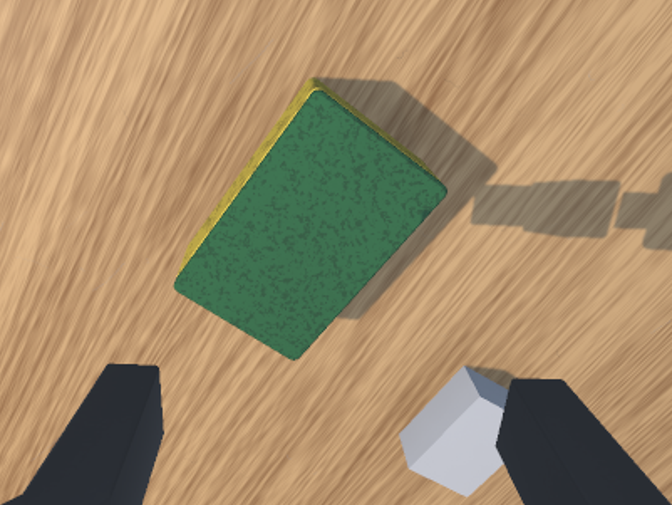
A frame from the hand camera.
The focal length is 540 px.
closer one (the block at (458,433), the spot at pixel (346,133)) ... The spot at pixel (346,133)
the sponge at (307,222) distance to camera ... 185 mm
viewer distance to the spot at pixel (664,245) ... 245 mm
